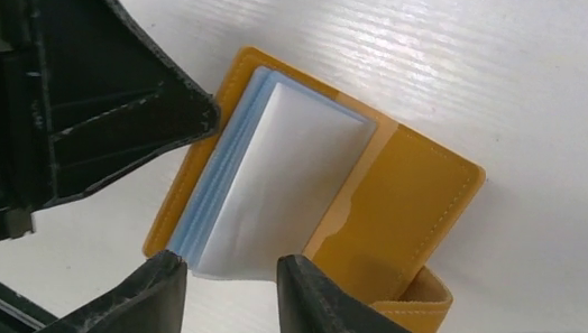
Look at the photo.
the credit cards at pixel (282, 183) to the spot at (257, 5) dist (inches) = 3.8
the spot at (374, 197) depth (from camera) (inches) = 9.2
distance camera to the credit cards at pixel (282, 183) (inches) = 8.3
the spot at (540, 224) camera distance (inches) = 9.1
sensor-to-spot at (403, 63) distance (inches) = 9.4
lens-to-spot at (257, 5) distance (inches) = 9.8
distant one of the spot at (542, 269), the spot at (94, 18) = spot at (542, 269)
